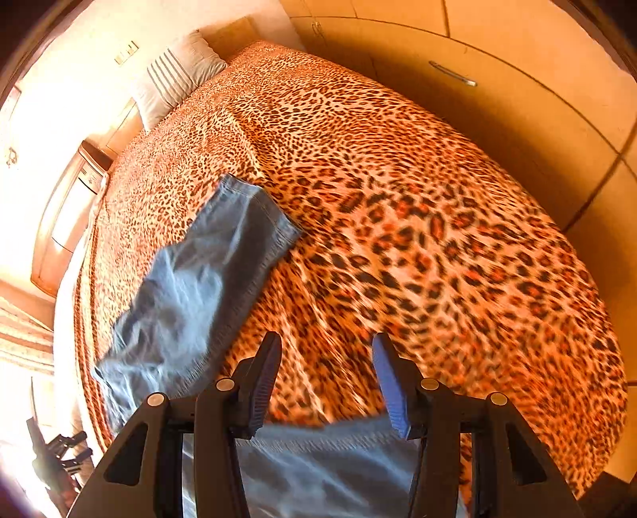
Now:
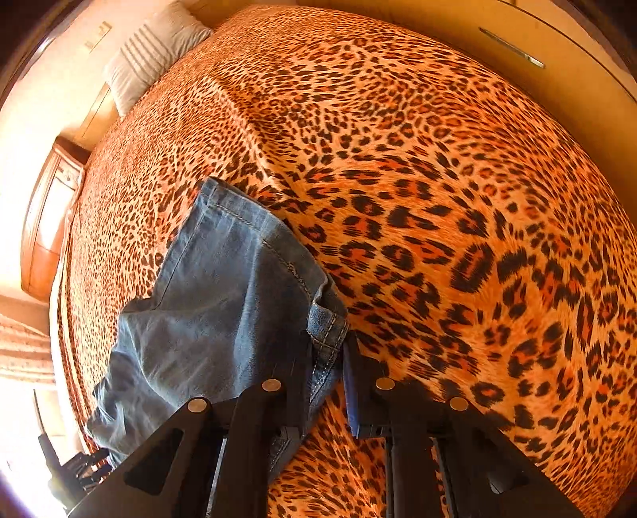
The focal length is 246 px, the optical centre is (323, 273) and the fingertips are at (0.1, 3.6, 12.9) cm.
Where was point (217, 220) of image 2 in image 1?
[230, 195]
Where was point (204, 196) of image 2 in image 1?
[224, 183]
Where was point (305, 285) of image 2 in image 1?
[270, 215]
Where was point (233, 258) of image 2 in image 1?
[235, 210]
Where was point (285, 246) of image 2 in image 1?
[263, 198]
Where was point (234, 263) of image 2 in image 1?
[235, 213]
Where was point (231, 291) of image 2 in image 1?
[233, 226]
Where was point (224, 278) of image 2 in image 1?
[229, 221]
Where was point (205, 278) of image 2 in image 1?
[219, 224]
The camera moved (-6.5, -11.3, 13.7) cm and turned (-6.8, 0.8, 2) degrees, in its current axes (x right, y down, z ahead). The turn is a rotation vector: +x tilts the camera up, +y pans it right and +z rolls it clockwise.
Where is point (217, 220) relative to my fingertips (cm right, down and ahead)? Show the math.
Match in image 1: (230, 195)
Lens distortion: too large to triangulate
Depth ≈ 18.6 cm
Right of the camera ≈ -8.8 cm
Down from the camera ≈ -4.4 cm
From the fingertips = (right, down, depth) - fingertips = (-8.8, -4.4, 18.6) - (0.1, 3.6, 12.9) = (-8.9, -8.0, 5.7) cm
Between the fingers? no
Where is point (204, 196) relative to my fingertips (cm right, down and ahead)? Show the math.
Match in image 1: (224, 183)
Lens distortion: too large to triangulate
Depth ≈ 19.7 cm
Right of the camera ≈ -10.8 cm
Down from the camera ≈ -7.1 cm
From the fingertips = (right, down, depth) - fingertips = (-10.8, -7.1, 19.7) - (0.1, 3.6, 12.9) = (-10.9, -10.7, 6.8) cm
Between the fingers? no
